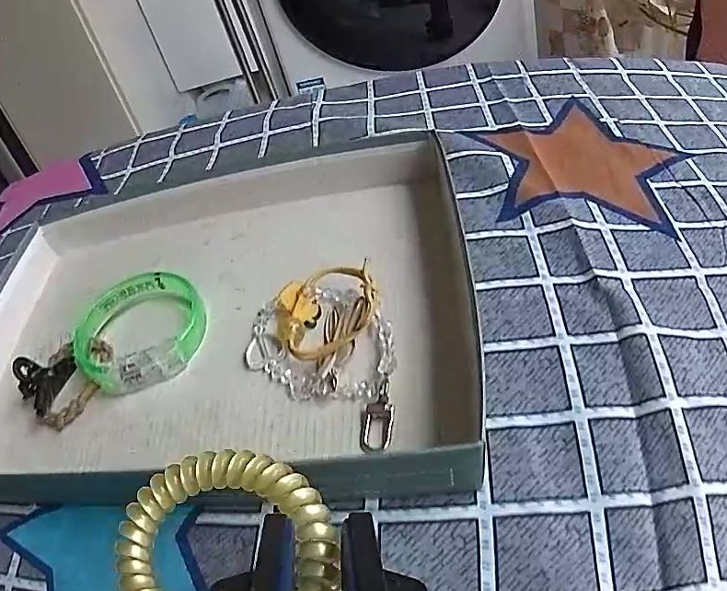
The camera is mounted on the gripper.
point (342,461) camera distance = 184 mm
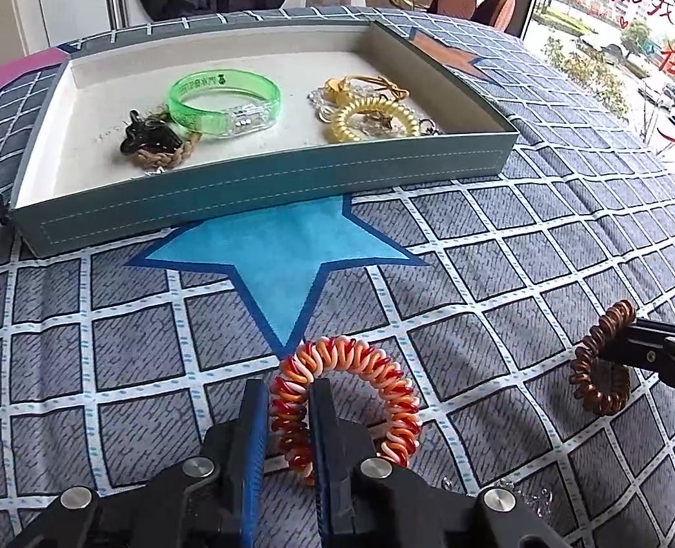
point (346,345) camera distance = 133 mm
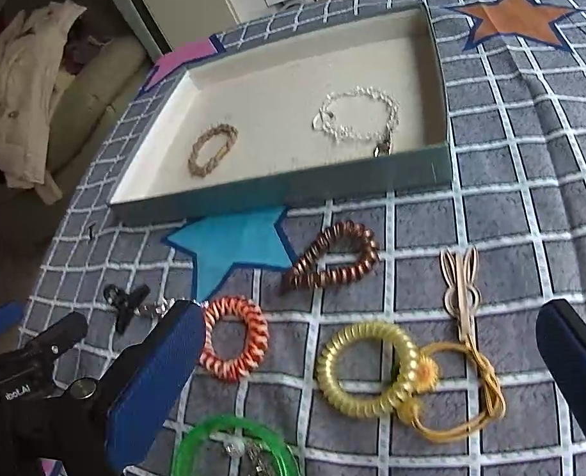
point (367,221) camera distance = 246 mm
